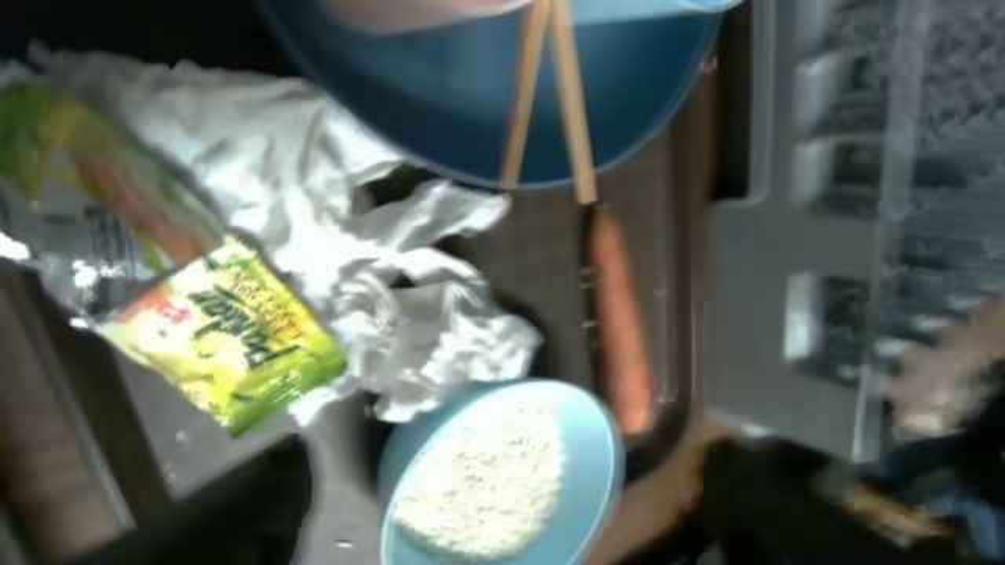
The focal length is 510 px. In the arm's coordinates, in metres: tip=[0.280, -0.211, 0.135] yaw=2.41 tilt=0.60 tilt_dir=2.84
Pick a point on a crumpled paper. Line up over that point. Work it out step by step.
Crumpled paper: at (393, 298)
Spot straight below the gripper: (337, 309)
Gap right in the image ≈ 0.021 m
Gap up in the image ≈ 0.002 m
Image right, in the arm's axes = (cos(yaw), sin(yaw)) = (cos(2.41), sin(2.41)) = (-0.744, 0.668)
Image up, in the arm's axes = (-sin(yaw), cos(yaw)) = (-0.668, -0.744)
Move = gap right × image right + gap up × image up = 0.021 × (-0.744, 0.668) + 0.002 × (-0.668, -0.744) = (-0.017, 0.013) m
Target = tip + move = (0.280, -0.211) + (-0.017, 0.013) = (0.263, -0.198) m
Distance to move = √((-0.017)² + 0.013²) = 0.021 m
Lined up before moving (within 0.02 m)? 0.021 ≥ 0.02, so no
